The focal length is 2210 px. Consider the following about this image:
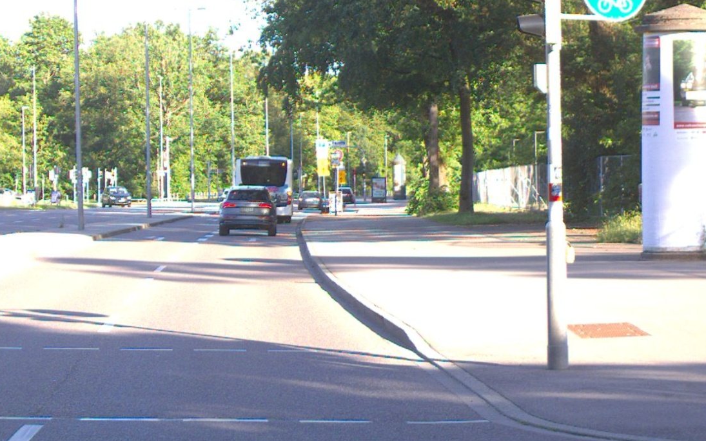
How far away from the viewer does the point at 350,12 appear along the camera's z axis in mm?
70921

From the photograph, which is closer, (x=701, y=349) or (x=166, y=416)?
(x=166, y=416)

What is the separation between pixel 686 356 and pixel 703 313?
466cm

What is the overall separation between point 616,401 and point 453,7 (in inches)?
2261

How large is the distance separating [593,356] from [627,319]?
11.7 ft

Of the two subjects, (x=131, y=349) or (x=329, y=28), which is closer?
(x=131, y=349)

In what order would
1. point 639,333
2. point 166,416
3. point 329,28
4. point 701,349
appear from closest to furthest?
point 166,416, point 701,349, point 639,333, point 329,28

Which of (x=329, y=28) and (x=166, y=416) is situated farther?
(x=329, y=28)

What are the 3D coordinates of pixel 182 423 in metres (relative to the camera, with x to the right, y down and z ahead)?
(-1.08, 1.29, 14.08)

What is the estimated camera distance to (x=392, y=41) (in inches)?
3096

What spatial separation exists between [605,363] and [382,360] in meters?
2.23

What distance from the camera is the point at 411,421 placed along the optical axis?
1454cm

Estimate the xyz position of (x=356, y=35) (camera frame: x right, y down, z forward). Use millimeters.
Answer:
(111, -5998, 71912)

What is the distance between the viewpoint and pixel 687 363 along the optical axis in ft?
59.7

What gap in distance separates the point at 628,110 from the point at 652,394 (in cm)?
5217

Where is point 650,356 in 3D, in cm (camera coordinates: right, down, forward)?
(255, 115, 1905)

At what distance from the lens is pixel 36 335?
22.5 m

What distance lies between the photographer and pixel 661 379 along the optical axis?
1699 centimetres

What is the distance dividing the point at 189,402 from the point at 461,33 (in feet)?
194

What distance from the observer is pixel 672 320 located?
2264cm

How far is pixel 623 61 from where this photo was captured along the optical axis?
69.2m

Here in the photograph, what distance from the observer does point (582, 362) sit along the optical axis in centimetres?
1785

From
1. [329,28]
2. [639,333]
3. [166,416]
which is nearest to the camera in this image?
[166,416]
